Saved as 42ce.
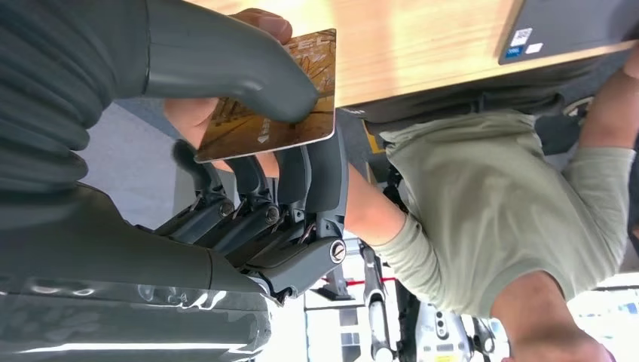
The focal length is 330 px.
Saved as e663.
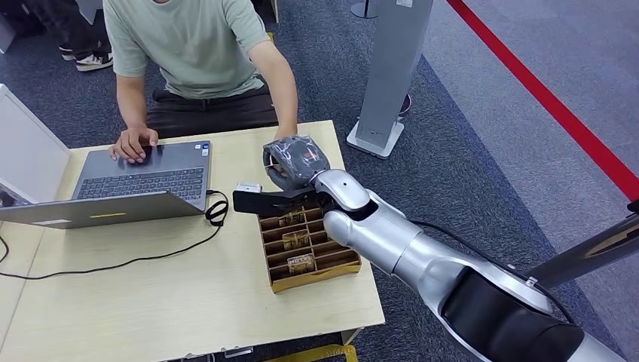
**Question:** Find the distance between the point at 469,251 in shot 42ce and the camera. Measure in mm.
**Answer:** Estimated at 601 mm.

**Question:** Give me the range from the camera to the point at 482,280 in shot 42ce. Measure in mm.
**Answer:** It's about 592 mm away.

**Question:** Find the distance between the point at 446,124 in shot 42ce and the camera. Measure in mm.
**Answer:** It's 712 mm away.

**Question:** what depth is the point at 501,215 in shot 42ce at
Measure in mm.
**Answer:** That's 598 mm.

